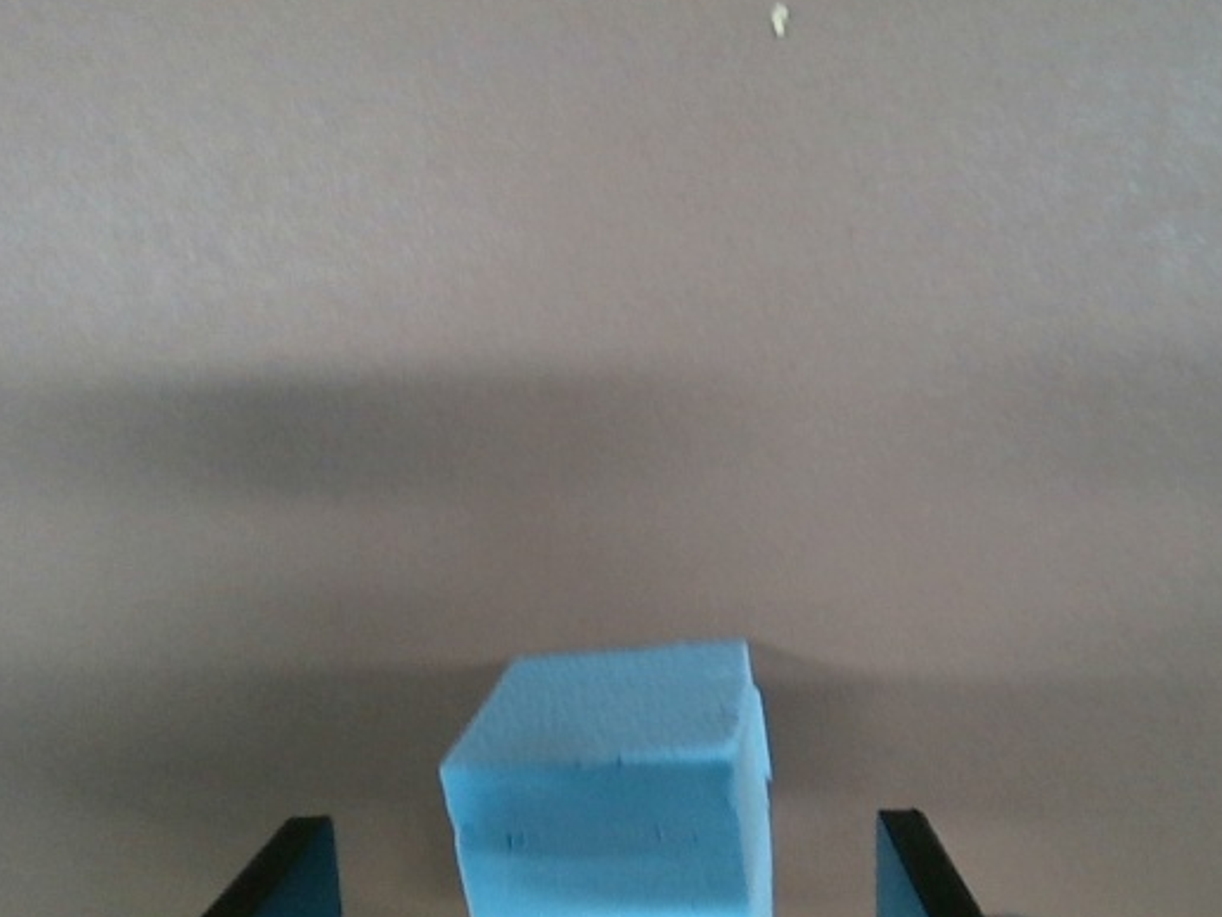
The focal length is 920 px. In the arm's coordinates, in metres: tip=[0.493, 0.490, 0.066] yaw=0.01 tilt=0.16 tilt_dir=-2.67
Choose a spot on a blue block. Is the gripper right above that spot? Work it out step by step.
Blue block: at (619, 837)
Going straight down, the gripper lands at: (608, 832)
Error right in the picture ≈ 0.002 m
Error up in the picture ≈ 0.000 m
Picture right, in the arm's axes = (cos(yaw), sin(yaw)) = (cos(0.01), sin(0.01)) = (1.000, 0.010)
Picture up, in the arm's axes = (-sin(yaw), cos(yaw)) = (-0.010, 1.000)
Move = error right * picture right + error up * picture up = 0.002 * (1.000, 0.010) + 0.000 * (-0.010, 1.000) = (0.002, 0.000) m
Target = tip + move = (0.493, 0.490) + (0.002, 0.000) = (0.495, 0.490) m
Distance to move = sqrt(0.002^2 + 0.000^2) = 0.002 m
Lined up (within 0.02 m)? 0.002 < 0.02, so yes
